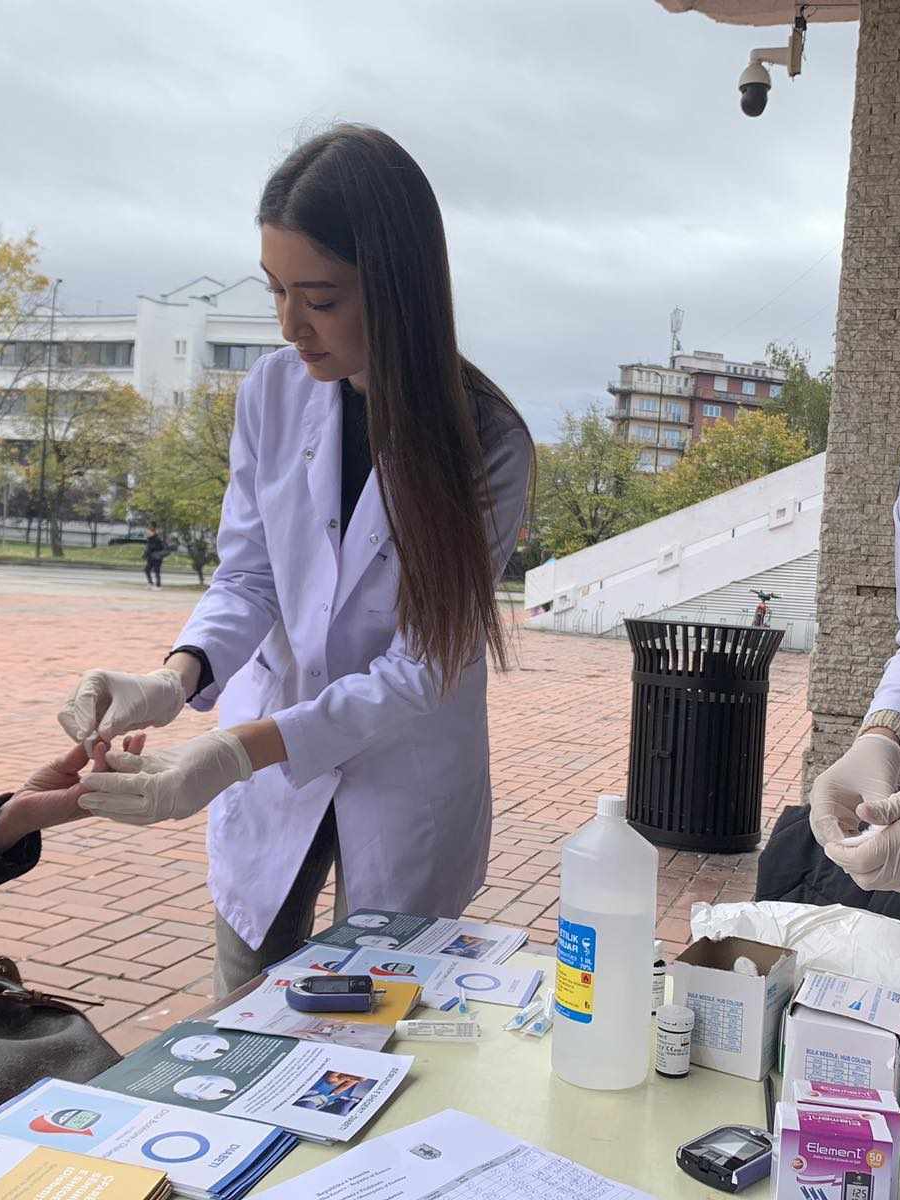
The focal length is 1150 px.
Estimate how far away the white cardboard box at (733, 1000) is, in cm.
143.8
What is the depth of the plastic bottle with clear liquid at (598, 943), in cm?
136.4
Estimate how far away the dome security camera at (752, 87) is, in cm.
653.9
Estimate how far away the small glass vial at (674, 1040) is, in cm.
141.0
